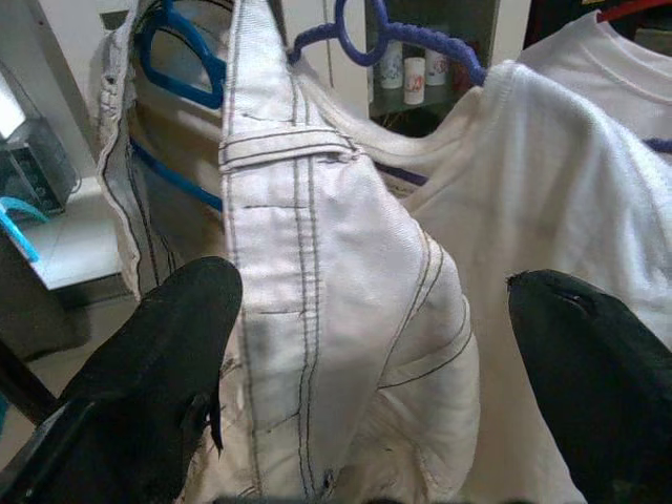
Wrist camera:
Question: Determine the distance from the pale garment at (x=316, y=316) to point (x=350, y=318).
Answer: 1.5 centimeters

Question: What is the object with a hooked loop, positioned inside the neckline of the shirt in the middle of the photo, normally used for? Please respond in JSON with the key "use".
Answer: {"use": "hanging clothes"}

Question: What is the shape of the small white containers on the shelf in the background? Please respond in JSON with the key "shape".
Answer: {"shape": "cylindrical"}

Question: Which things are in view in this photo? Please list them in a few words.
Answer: White trousers, white shirts, hangers, small containers, black gripper fingers.

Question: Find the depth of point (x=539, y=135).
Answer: 18.2 centimeters

